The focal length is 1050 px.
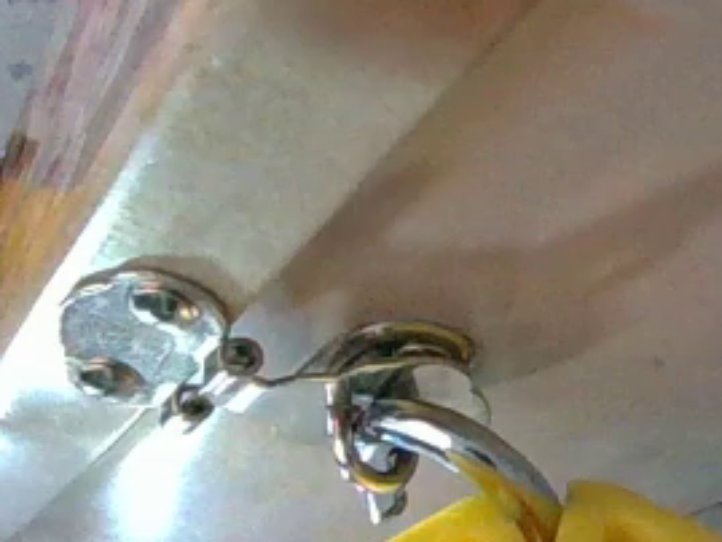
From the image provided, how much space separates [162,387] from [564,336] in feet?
0.116

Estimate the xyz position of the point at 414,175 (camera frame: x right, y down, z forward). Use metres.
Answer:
(0.004, -0.007, 0.073)

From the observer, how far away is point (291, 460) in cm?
12.1

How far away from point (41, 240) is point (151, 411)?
21 mm

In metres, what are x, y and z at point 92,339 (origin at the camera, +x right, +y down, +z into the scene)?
(-0.021, 0.005, 0.090)

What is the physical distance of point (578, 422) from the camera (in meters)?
0.109

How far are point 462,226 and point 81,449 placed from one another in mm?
59

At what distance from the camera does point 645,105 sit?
0.065 metres

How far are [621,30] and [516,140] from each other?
1.2 centimetres

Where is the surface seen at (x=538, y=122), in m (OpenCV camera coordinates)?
(0.011, -0.010, 0.067)

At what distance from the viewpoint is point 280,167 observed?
0.231 feet

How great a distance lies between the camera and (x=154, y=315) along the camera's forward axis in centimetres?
8.6

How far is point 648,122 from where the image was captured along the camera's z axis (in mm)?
66

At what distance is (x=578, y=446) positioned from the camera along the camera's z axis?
114 mm

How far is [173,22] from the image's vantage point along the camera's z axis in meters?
0.064

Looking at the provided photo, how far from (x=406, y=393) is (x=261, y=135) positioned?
3.5cm

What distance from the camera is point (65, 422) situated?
11.2 centimetres
